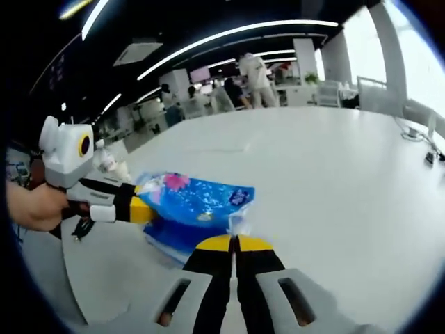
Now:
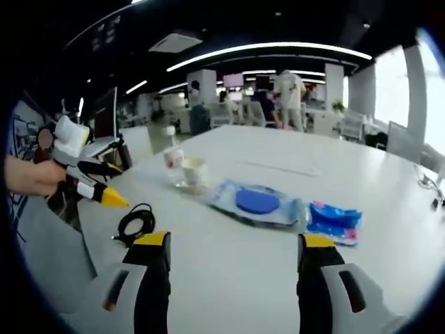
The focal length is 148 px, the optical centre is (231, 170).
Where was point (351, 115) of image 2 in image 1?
[326, 84]
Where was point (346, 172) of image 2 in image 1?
[287, 138]
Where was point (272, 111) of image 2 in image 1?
[240, 96]
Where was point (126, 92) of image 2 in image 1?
[104, 110]
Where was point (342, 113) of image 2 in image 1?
[316, 84]
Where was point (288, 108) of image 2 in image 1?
[257, 90]
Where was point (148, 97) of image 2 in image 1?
[127, 109]
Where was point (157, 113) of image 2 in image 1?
[138, 123]
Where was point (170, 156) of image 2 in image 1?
[104, 163]
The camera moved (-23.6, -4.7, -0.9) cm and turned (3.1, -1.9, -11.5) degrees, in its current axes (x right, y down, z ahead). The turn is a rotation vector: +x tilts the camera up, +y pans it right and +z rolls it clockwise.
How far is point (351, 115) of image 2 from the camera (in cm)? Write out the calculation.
Same point in image 1: (326, 84)
Lens distortion: too large to triangulate
Estimated depth ≈ 215.8 cm
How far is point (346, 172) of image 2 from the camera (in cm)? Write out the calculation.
Same point in image 1: (287, 138)
Lens distortion: too large to triangulate
Estimated depth ≈ 43.8 cm
